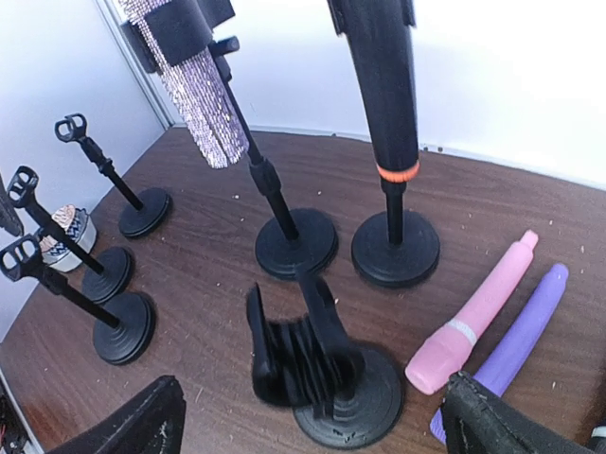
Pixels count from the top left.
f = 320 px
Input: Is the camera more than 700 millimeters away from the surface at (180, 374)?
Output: no
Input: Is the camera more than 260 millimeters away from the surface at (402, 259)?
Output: yes
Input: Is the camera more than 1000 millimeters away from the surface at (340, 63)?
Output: no
